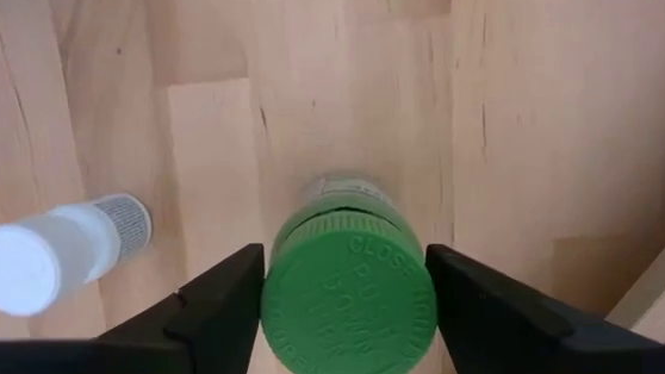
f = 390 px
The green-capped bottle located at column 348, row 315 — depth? around 0.090 m
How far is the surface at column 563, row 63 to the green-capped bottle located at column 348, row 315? around 0.151 m
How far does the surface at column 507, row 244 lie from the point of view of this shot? around 0.184 m
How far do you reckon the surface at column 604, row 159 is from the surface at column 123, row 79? around 0.225 m
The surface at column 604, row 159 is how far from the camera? around 0.177 m
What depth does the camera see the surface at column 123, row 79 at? around 0.179 m
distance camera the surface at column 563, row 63 around 0.172 m
